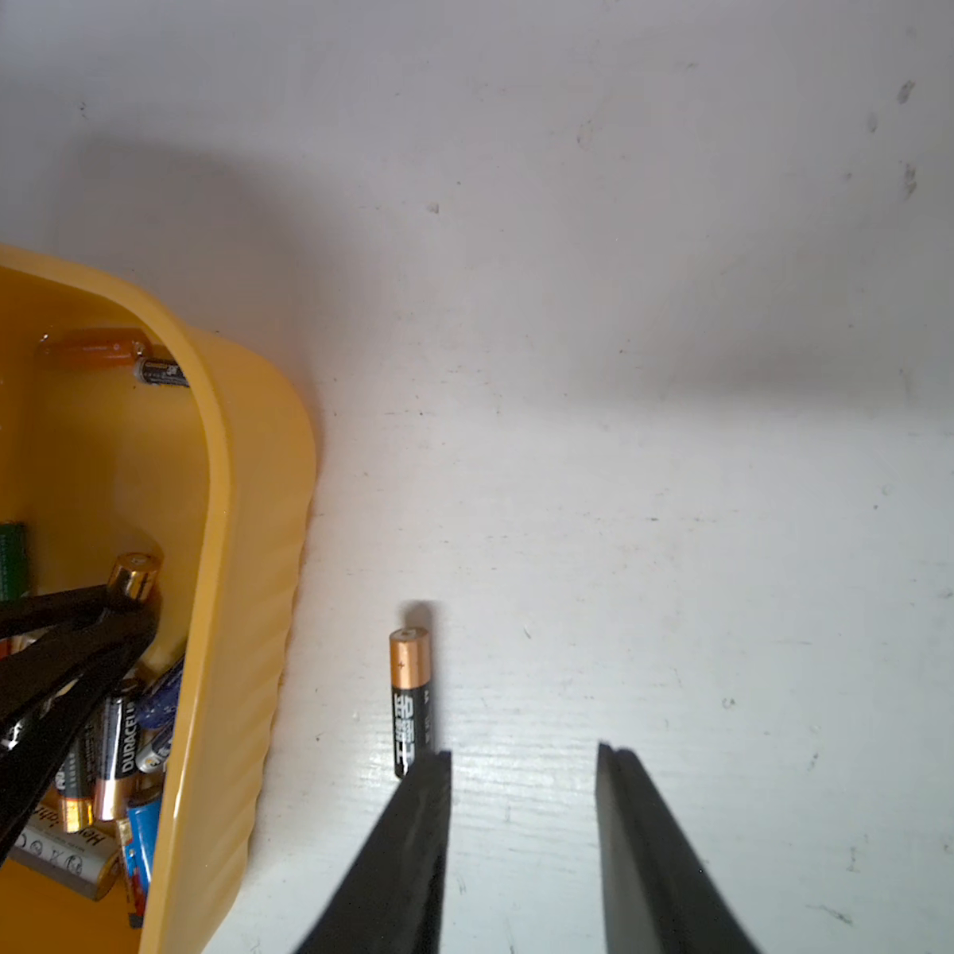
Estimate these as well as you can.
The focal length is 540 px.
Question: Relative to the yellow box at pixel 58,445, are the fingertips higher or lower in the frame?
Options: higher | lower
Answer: lower

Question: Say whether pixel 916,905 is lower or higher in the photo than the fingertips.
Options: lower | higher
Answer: lower

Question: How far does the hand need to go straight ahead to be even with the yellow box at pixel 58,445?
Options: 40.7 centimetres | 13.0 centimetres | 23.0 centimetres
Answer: 13.0 centimetres

